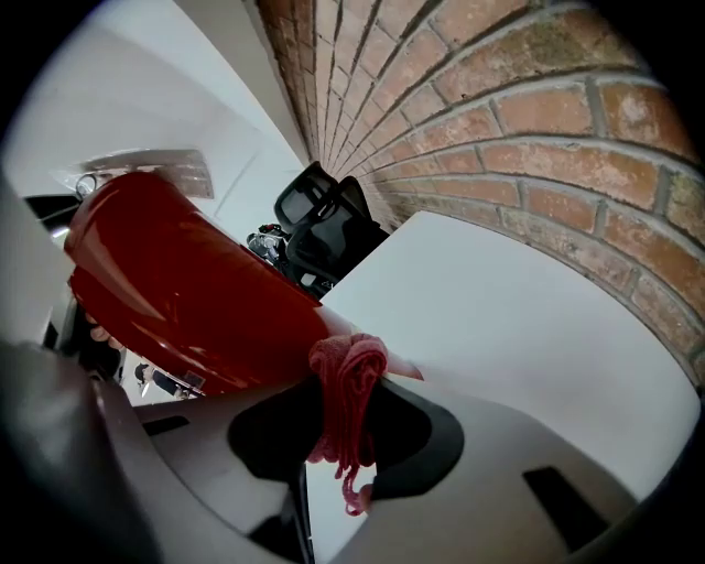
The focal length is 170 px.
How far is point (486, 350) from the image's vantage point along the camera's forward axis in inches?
7.36

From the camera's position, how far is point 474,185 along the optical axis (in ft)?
0.786

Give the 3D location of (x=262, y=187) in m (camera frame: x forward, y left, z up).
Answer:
(2.042, 1.224, 1.500)

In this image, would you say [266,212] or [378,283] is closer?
[378,283]

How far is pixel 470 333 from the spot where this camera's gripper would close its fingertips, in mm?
226

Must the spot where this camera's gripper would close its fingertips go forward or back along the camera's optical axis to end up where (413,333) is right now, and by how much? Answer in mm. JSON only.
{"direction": "forward", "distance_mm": 188}

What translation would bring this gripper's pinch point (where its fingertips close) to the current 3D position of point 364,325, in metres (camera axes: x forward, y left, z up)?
(0.300, -0.048, -0.032)

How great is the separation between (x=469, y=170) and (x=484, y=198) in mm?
61

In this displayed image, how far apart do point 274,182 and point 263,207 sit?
1.325 ft

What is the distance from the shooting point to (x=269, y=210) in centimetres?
221.8

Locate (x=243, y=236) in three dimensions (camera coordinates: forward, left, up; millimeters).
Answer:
(2328, 1632, 871)

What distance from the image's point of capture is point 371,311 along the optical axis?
419 mm

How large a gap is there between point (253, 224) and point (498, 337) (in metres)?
2.872

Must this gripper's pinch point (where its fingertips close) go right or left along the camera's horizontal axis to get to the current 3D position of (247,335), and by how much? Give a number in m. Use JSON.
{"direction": "left", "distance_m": 0.053}

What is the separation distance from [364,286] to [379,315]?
141 millimetres

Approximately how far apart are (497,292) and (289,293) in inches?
11.84

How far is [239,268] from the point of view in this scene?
0.101 metres

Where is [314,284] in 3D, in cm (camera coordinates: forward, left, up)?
(105.8, 21.1, 4.1)

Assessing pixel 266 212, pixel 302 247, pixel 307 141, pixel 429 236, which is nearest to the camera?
pixel 429 236

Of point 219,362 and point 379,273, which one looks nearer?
point 219,362

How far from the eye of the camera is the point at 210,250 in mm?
89

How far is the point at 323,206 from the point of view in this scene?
0.658m

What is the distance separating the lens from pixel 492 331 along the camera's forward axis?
0.636ft

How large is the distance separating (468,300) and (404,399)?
0.258 m

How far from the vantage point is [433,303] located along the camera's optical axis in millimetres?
300

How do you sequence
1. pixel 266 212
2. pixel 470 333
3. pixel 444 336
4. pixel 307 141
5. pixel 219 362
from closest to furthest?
pixel 219 362, pixel 470 333, pixel 444 336, pixel 307 141, pixel 266 212

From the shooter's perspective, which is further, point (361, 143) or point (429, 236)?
point (361, 143)
